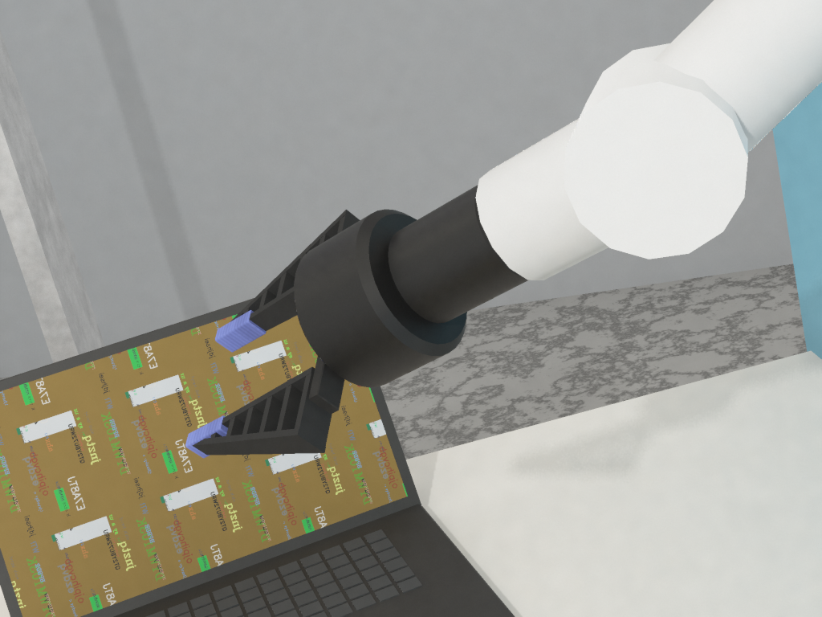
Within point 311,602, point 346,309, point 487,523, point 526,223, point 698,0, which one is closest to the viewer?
point 526,223

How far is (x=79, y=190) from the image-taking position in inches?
158.78

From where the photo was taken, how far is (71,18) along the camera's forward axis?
3839 millimetres

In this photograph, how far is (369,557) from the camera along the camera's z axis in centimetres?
111.2

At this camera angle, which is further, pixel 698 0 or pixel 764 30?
pixel 698 0

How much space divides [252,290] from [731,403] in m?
2.878

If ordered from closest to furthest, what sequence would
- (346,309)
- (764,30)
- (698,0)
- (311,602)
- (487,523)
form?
(764,30) < (346,309) < (311,602) < (487,523) < (698,0)

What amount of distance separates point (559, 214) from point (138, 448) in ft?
2.324

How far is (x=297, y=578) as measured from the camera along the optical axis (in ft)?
3.636

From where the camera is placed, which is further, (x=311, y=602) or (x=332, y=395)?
(x=311, y=602)

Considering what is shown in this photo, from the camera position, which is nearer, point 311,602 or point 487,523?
point 311,602

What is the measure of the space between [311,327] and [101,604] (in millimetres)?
629

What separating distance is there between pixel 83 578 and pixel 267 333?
0.828 ft

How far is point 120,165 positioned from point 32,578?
9.763 ft

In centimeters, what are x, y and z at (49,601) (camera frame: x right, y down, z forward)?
(-29.4, 23.8, 111.4)

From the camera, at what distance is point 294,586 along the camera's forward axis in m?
1.097

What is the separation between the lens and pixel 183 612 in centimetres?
109.9

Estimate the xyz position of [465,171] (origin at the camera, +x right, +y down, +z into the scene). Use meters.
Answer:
(0.150, -0.374, 3.739)

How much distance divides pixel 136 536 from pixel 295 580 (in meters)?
0.141

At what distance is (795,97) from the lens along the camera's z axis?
0.492 metres

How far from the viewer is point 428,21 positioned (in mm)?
3610

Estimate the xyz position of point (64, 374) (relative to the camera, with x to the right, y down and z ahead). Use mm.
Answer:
(-289, 55, 1140)

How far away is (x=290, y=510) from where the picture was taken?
1.161 meters
